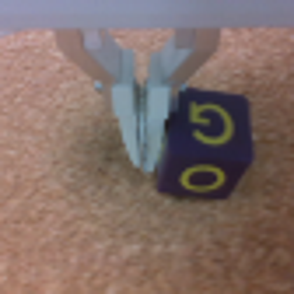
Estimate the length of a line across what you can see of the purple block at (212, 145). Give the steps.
Physical span ≈ 3.4 cm
Edge pixels: (170, 140), (249, 150)
Apparent span = √((249 - 170)² + (150 - 140)²) = 80 px
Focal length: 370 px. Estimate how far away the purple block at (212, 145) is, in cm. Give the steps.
Distance from the camera = focal length · physical span / apparent span = 370 · 3.4 / 80 = 15.7 cm
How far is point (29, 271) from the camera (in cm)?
17.7
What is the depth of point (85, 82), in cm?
24.0
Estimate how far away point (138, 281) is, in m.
0.162
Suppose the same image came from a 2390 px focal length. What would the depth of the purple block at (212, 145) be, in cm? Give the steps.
Distance from the camera = focal length · physical span / apparent span = 2390 · 3.4 / 80 = 101.6 cm
